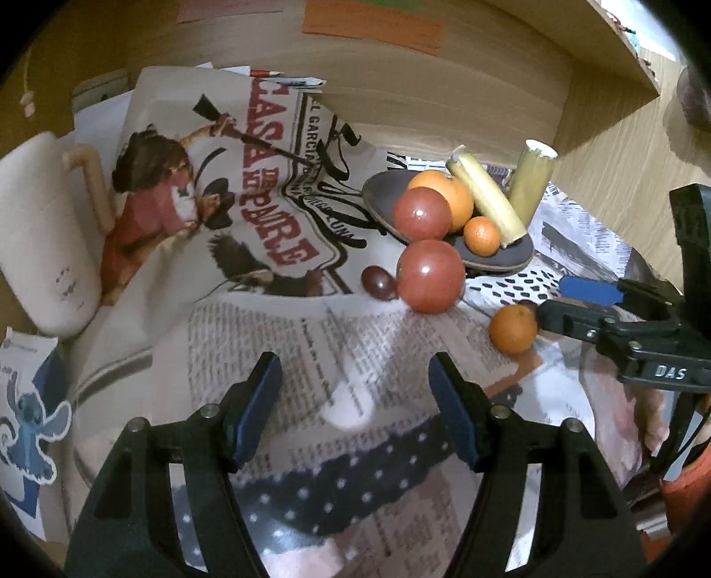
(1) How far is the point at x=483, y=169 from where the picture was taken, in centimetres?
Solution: 23.8 centimetres
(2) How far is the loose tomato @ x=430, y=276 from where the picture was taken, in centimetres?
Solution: 16.2 centimetres
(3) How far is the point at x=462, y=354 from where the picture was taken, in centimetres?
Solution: 15.6 centimetres
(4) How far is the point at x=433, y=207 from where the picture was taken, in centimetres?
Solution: 19.0 centimetres
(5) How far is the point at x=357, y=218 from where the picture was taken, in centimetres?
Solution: 25.9 centimetres
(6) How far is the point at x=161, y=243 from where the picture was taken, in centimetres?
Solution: 17.3 centimetres
